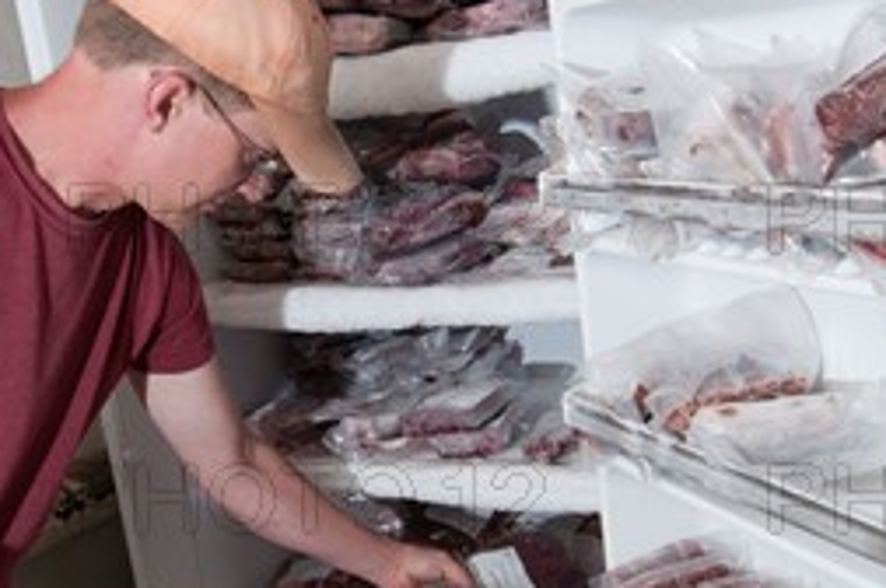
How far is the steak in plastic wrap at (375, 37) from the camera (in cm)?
151.3
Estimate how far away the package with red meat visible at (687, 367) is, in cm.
126.4
